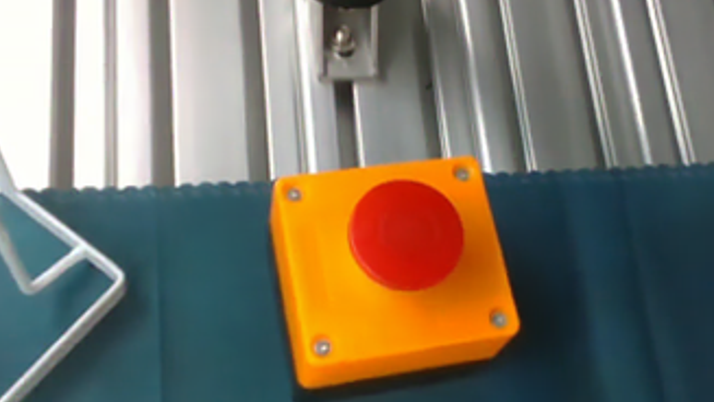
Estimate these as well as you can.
Estimate how far from the lens the red button at x=407, y=230 is. Use millimetres. Number only.
330
Estimate how far from the lens the orange box at x=389, y=274 is. Use millimetres. Number only.
324
Estimate how far from the lens the surface at x=319, y=285 is. Use millimetres. Number only.
342
